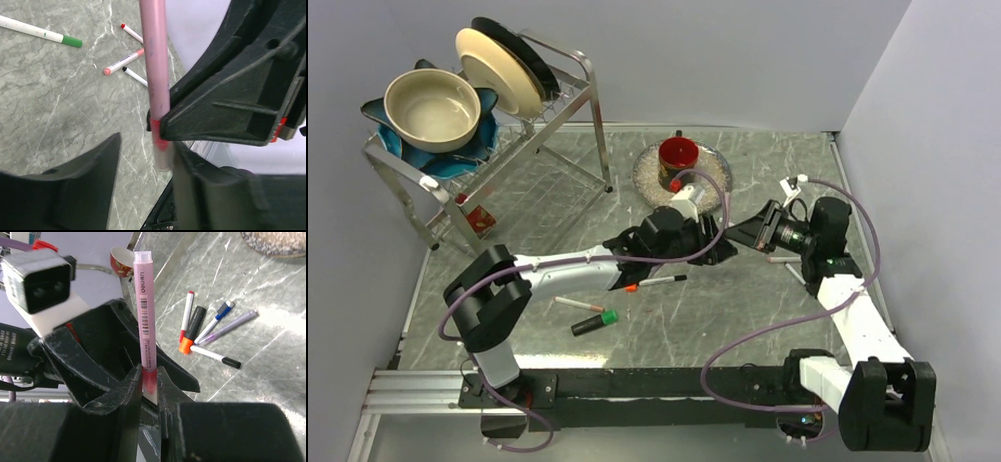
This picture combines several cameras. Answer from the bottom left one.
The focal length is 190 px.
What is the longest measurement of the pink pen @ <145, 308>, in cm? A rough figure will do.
About 10 cm.
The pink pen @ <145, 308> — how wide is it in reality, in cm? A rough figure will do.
About 1 cm.
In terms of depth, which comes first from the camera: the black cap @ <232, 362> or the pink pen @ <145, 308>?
The pink pen.
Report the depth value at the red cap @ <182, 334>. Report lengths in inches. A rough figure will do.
About 17 in.
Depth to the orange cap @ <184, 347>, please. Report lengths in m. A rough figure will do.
About 0.41 m.
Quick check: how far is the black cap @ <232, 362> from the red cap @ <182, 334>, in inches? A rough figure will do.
About 6 in.
